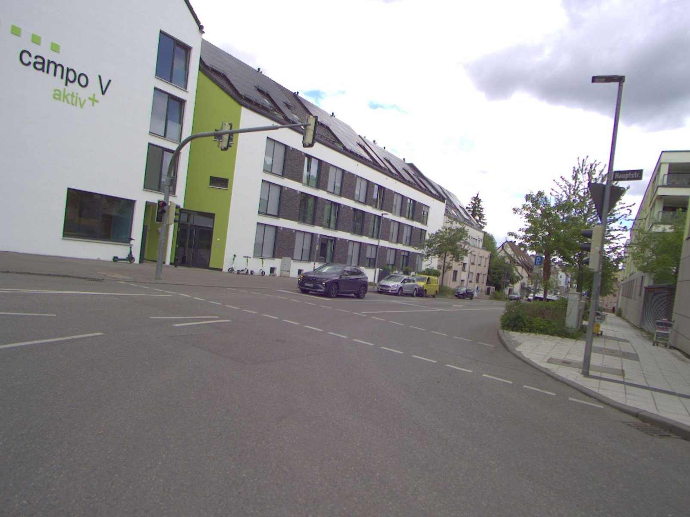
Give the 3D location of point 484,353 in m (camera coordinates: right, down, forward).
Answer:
(3.27, 2.15, 9.84)

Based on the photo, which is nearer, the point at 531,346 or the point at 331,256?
the point at 531,346

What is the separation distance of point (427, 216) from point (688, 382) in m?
45.6

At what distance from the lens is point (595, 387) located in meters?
7.52

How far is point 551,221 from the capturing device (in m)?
16.1

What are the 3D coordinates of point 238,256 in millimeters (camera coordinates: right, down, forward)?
(-7170, -80, 28899)

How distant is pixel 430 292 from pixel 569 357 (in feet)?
91.4

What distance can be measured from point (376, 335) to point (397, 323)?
10.00 feet

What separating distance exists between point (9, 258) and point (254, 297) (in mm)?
9469

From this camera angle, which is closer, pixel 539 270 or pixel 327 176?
pixel 539 270

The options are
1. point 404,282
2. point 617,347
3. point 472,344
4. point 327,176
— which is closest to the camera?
point 472,344

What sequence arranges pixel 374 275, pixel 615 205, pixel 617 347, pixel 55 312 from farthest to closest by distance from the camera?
pixel 374 275
pixel 617 347
pixel 615 205
pixel 55 312

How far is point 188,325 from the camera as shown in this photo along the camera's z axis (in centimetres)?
795

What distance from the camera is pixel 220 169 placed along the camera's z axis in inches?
1093

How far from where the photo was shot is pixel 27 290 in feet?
30.6

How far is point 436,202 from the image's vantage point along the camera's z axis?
55.1 metres

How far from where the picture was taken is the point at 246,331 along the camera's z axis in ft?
27.0

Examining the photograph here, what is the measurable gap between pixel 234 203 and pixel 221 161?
2695 mm

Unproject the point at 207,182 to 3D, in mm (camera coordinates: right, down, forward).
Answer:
(-8814, -4730, 27638)

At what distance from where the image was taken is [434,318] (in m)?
16.5

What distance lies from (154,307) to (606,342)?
14.2m

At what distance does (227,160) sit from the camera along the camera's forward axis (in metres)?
27.8

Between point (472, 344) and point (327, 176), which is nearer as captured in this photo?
point (472, 344)
